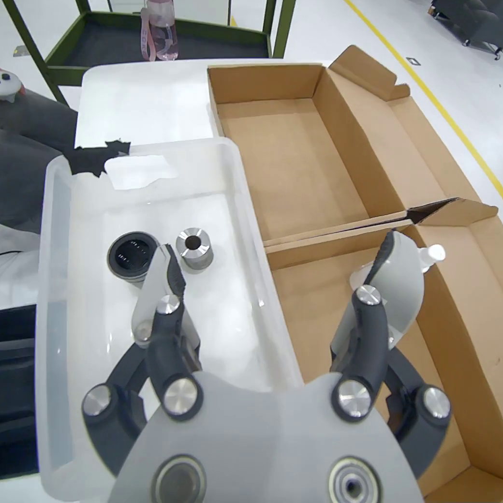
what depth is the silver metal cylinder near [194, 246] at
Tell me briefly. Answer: Maybe 0.277 m.
